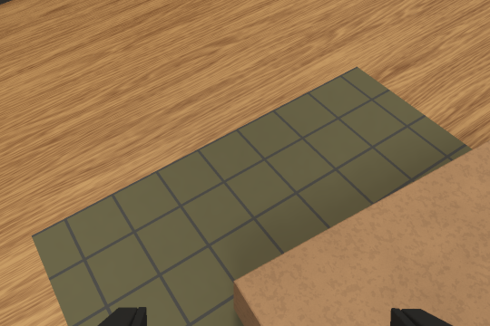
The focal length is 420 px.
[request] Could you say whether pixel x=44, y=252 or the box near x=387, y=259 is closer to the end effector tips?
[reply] box
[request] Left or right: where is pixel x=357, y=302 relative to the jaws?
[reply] right
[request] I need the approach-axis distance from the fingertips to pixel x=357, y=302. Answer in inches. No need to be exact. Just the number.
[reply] 5
